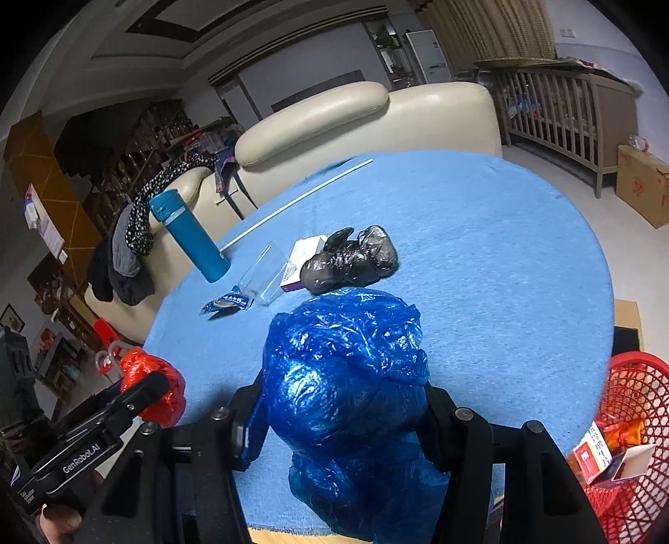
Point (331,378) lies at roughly 8.1cm from the camera.
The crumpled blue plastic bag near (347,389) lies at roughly 8.0cm from the camera.
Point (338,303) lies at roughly 10.1cm from the camera.
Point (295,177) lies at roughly 77.4cm from the camera.
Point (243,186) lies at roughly 79.2cm from the camera.
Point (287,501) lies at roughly 16.0cm from the camera.
